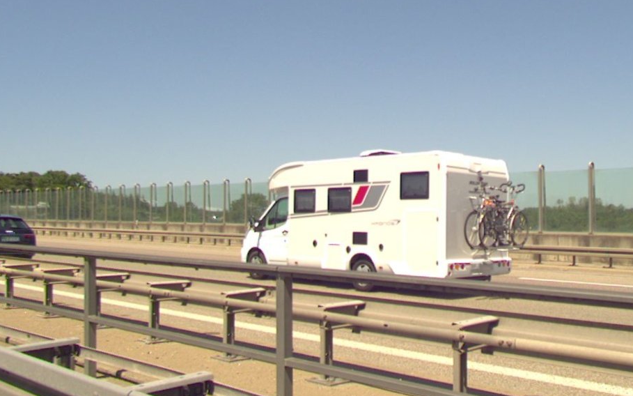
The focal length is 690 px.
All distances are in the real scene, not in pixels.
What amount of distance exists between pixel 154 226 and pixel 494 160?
35.8 meters

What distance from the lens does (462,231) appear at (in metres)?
12.6

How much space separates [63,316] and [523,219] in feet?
23.9

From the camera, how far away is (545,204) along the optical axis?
11357mm

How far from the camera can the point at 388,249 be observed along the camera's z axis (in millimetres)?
13895

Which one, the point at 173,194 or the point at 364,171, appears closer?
the point at 364,171

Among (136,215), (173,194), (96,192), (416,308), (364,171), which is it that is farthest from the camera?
(96,192)

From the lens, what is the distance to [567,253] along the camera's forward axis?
433 inches

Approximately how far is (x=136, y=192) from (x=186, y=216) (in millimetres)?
6259

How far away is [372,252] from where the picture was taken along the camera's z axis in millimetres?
14174

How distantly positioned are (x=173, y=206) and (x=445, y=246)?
33463 millimetres

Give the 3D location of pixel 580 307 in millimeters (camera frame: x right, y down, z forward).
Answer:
(4646, 1867, 11859)

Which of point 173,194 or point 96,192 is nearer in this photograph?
point 173,194

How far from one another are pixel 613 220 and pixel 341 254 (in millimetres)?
5997

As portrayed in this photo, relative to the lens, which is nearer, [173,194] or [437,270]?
[437,270]

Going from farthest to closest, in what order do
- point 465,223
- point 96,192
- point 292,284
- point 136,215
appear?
1. point 96,192
2. point 136,215
3. point 292,284
4. point 465,223

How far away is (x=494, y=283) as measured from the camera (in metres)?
12.1

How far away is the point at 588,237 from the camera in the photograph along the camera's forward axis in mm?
11576

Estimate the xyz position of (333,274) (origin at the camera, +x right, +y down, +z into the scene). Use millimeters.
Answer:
(382, 1613, 15177)

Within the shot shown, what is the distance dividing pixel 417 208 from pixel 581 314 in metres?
3.74

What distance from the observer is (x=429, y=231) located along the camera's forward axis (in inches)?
518

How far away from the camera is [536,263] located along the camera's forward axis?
1142 cm

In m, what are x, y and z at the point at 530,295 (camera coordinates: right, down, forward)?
(4.39, 1.94, 13.84)
